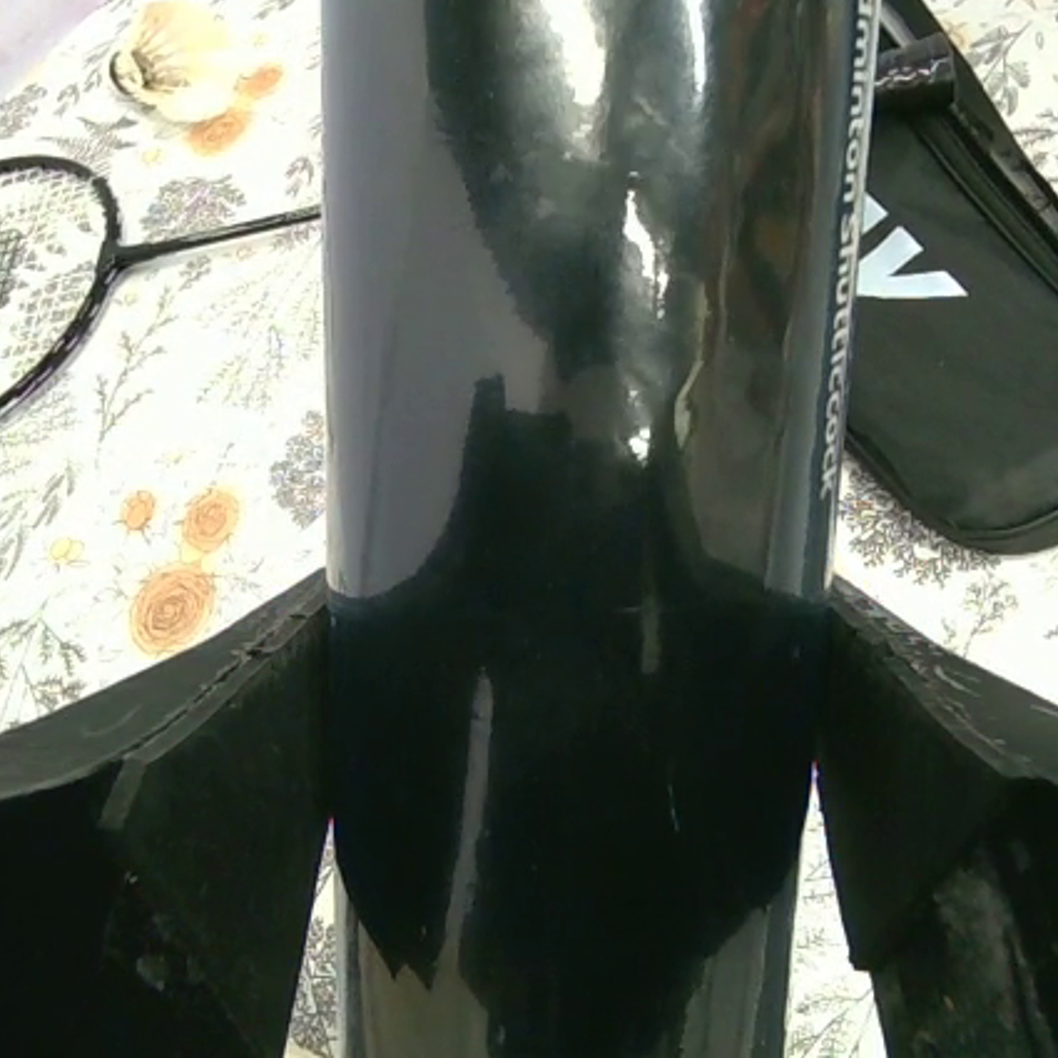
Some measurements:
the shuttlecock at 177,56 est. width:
7.0 cm
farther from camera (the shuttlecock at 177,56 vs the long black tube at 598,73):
The shuttlecock
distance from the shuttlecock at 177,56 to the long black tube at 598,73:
56.9 cm
